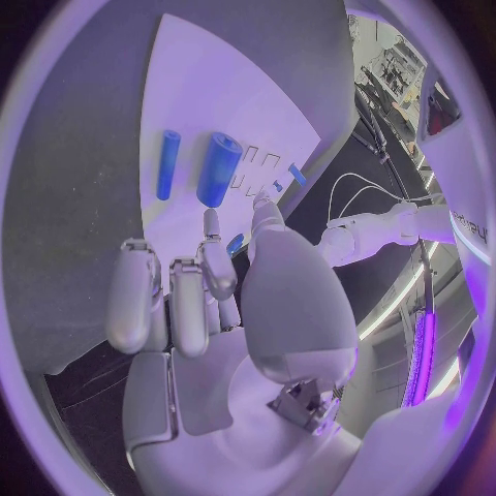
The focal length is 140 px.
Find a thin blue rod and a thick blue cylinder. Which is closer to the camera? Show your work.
Thin blue rod: pixel (167, 162), depth ~ 9.1 cm
Thick blue cylinder: pixel (218, 168), depth ~ 12.0 cm
Compare the depths: 9.1 < 12.0
Closer to the camera: thin blue rod
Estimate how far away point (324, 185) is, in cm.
63.9
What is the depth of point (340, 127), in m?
0.322
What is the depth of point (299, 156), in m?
0.281
